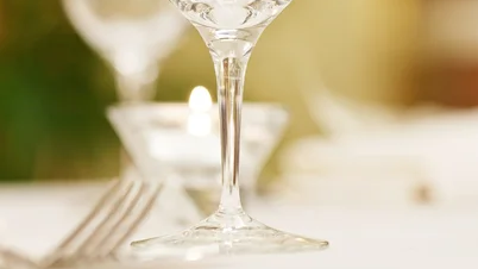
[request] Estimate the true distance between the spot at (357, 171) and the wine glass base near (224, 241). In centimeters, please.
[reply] 24.2 cm
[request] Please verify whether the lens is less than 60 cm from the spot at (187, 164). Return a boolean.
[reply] false
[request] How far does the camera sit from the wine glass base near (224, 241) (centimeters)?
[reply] 66.4 cm
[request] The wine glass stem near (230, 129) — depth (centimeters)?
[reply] 67.4 cm
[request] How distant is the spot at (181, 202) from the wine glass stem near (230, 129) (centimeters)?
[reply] 8.6 cm
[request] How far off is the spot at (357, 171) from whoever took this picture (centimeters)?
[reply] 90.2 cm
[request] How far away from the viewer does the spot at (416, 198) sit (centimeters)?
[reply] 90.8 cm
